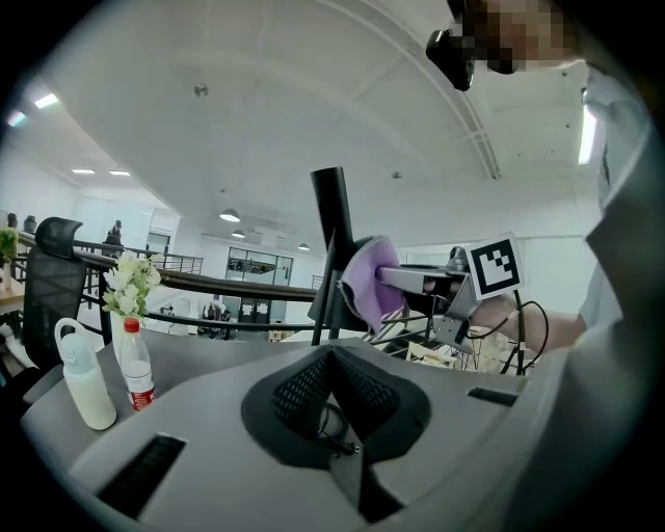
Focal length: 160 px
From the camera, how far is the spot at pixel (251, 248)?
approximately 6.72 metres
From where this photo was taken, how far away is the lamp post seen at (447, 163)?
not visible
